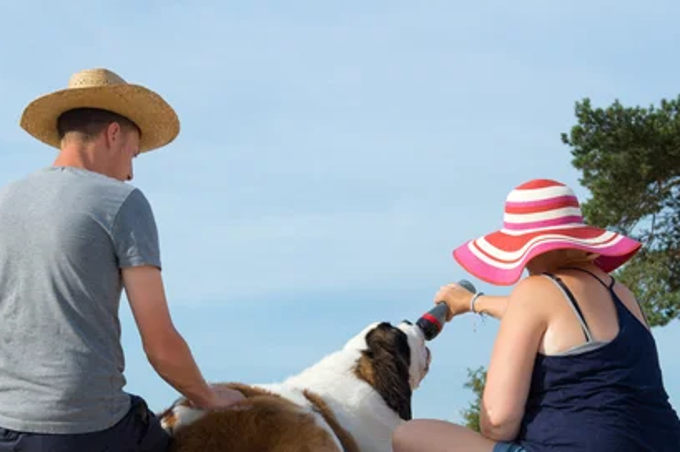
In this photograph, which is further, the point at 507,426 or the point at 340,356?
the point at 340,356

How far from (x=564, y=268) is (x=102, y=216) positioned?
217cm

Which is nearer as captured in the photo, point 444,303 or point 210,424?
point 210,424

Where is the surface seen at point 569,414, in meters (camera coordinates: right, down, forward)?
(1.04, 0.86, 4.18)

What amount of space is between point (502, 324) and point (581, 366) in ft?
1.28

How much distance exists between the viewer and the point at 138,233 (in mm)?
4156

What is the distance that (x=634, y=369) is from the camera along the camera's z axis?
165 inches

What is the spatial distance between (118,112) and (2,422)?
1672 mm

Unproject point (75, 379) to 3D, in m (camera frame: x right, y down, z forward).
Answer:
(-1.21, 0.70, 4.12)

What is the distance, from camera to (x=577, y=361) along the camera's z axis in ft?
13.5

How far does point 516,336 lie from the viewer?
4.08m

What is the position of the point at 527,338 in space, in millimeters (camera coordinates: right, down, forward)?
(830, 498, 4074)

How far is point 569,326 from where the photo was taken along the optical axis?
4095 mm

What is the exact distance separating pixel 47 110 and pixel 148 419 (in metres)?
1.72

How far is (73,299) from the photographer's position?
13.5 feet

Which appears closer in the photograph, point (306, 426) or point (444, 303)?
point (306, 426)

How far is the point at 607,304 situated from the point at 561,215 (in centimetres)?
47

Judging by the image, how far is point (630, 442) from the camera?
414 cm

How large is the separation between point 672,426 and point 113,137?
9.98 ft

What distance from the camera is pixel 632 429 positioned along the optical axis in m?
4.16

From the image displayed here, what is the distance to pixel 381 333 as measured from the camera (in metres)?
5.34
